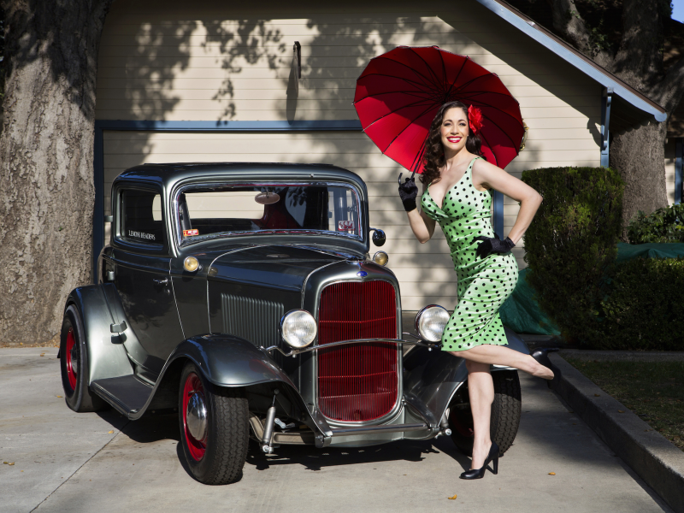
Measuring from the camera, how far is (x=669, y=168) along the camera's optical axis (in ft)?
38.2

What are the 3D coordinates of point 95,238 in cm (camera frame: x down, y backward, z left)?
(-25, -970, 346)

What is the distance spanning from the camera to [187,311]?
4438mm

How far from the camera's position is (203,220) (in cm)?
470

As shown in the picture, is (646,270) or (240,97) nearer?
(646,270)

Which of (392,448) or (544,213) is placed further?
(544,213)

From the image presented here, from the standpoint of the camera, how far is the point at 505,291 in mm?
3688

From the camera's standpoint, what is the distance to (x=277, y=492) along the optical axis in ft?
11.9

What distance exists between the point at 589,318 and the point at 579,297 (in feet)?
0.79

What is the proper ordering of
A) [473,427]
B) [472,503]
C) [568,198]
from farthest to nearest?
[568,198] > [473,427] > [472,503]

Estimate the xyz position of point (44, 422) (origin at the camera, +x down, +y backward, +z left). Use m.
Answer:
(1.18, -4.91, 2.12)

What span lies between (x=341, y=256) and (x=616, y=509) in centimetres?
195

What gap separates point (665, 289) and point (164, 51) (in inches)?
281

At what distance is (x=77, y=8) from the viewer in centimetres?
796

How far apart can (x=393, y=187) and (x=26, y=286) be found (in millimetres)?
4855

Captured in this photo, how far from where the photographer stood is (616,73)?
11.0 m

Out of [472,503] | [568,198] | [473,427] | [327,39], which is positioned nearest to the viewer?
[472,503]

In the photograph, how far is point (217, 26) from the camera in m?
9.70

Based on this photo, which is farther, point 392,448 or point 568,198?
point 568,198

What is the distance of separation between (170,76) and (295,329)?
23.4 ft

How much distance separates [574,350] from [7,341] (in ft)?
20.0

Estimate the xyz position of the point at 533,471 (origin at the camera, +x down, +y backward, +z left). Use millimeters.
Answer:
(1235, -3967, -1097)

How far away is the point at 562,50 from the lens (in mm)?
8727
